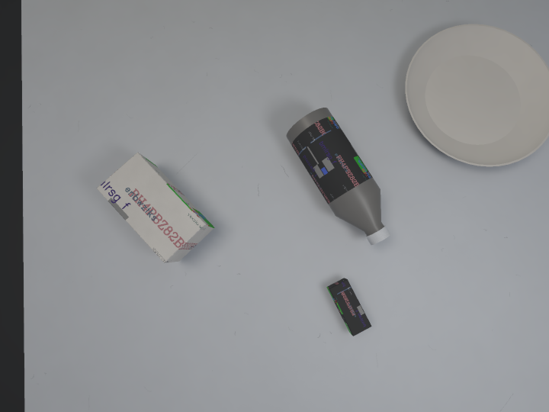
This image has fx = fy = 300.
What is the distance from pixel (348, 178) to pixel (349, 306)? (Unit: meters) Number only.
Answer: 0.170
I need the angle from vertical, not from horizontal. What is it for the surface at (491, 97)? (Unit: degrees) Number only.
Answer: 90
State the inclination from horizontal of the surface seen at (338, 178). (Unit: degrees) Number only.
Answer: 23
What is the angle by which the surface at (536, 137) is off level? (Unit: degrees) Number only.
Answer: 31
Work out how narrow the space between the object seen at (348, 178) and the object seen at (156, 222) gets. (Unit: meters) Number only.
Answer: 0.154
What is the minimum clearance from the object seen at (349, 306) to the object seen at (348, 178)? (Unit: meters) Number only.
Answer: 0.056
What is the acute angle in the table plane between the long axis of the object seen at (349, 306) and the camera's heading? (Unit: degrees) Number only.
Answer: 29
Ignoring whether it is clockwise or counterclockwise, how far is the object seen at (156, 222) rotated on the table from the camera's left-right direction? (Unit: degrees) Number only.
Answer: 46
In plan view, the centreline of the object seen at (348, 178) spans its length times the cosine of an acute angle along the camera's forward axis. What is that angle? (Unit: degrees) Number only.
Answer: 33
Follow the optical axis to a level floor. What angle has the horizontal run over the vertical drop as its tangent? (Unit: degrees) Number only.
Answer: 9
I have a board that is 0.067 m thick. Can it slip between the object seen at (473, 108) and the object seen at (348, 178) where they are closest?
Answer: Yes
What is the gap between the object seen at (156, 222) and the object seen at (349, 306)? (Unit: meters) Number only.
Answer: 0.181
